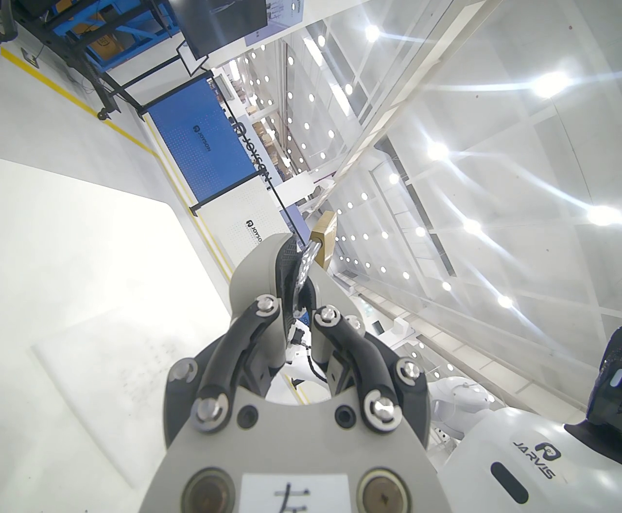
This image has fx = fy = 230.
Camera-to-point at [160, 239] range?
approx. 57.9 cm
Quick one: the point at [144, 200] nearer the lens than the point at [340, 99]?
yes
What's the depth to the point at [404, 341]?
approx. 659.2 cm
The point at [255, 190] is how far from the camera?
approx. 319.1 cm
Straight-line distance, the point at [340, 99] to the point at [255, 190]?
approx. 416.1 cm
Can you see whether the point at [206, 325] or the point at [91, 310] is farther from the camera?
the point at [206, 325]
